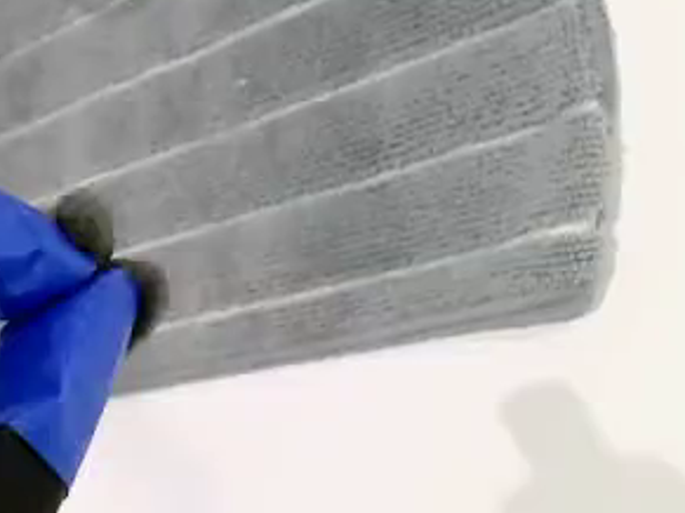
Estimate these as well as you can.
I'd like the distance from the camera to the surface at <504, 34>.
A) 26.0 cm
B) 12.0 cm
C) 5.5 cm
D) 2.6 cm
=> A
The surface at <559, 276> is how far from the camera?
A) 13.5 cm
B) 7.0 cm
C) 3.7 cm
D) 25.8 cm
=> D
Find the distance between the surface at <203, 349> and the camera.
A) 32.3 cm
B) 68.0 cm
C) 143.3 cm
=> A
